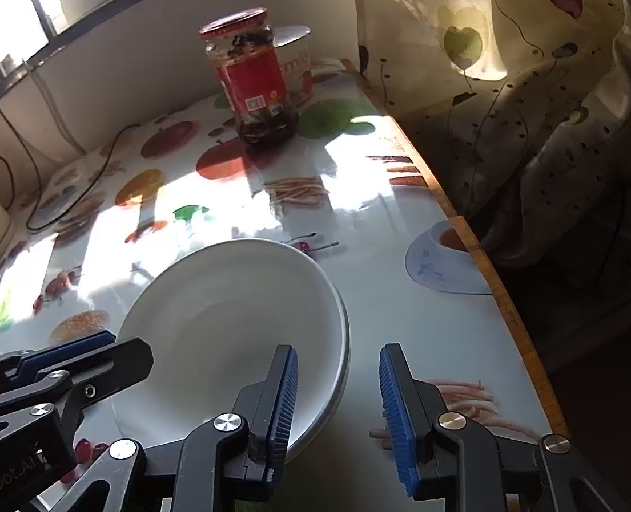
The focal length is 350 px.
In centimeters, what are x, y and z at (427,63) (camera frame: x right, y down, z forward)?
(13.0, -23.1, 35.9)

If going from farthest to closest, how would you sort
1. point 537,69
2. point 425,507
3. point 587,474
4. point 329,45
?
point 329,45
point 537,69
point 425,507
point 587,474

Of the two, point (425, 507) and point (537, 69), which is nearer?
point (425, 507)

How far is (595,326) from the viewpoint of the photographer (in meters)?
0.446

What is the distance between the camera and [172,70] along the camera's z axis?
0.472 meters

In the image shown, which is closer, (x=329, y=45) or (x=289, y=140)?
(x=289, y=140)

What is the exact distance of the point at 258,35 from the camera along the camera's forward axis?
26.2cm

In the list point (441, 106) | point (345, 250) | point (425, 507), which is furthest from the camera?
point (441, 106)

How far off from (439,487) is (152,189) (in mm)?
377

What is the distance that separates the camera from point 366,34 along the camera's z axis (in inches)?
15.52

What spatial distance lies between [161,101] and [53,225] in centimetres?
26.6

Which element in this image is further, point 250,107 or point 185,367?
point 250,107

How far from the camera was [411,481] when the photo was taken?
6.4 cm

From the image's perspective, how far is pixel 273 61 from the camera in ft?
0.946

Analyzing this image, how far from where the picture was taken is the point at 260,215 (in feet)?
0.893

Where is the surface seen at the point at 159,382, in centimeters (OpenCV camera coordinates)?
(-7.5, 5.9, 14.7)

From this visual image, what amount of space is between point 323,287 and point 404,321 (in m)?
0.067

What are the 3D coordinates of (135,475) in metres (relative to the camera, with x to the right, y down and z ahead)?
(-0.040, 0.047, 0.058)

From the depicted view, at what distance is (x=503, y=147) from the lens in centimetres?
35.2

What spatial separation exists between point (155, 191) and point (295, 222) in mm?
187

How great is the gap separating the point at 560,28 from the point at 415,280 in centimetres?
37.6

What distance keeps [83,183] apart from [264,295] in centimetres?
44.5

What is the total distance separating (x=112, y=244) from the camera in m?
0.306
